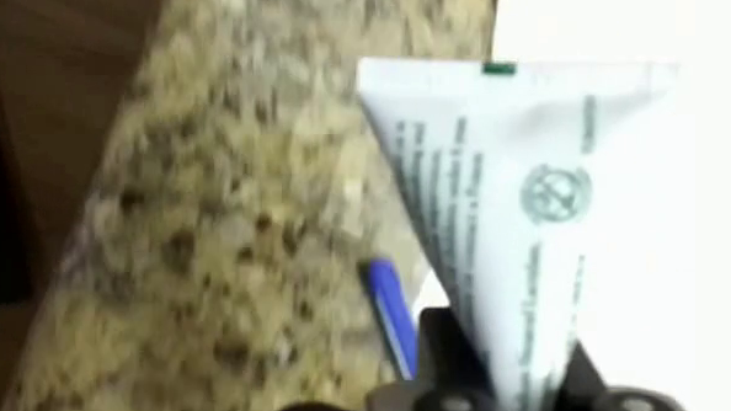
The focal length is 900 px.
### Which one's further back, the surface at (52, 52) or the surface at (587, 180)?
surface at (52, 52)

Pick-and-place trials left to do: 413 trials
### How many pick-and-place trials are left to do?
There are 413 trials left to do.

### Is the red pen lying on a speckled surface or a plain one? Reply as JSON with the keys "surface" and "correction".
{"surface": "speckled", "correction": "The pen is blue, not red."}

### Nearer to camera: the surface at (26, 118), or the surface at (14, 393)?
surface at (14, 393)

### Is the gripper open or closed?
The gripper is closed on an object.

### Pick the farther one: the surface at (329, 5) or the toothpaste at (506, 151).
surface at (329, 5)

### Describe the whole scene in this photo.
A white tube with dark green printing is held up in front of the camera, above a speckled tan and brown stone surface. A blue pen lies on the stone, and a bright white area fills the right side. The view is blurry, with dark gripper parts along the bottom edge.

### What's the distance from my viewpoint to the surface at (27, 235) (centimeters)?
111.9

